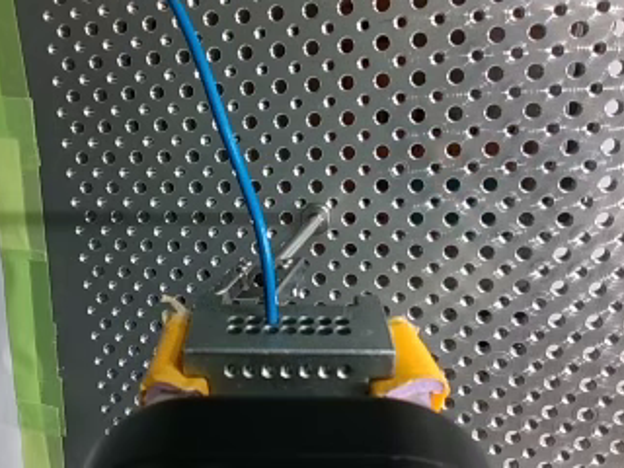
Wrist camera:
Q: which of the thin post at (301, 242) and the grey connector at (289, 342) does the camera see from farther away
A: Farther: the thin post
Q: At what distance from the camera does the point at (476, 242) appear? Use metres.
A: The depth is 0.350 m.
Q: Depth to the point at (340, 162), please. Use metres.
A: Somewhere near 0.355 m.
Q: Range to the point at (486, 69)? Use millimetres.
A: Approximately 327 mm.
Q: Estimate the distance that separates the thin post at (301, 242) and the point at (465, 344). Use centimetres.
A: Estimated: 13.2 cm.
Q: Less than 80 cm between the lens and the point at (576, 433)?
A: Yes
